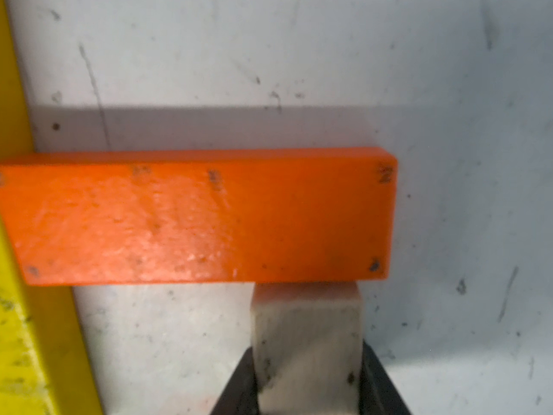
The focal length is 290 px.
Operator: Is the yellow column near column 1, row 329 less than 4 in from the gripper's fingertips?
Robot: yes
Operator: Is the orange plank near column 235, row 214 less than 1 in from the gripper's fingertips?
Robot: no
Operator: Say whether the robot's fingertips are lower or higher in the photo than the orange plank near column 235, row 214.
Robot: lower
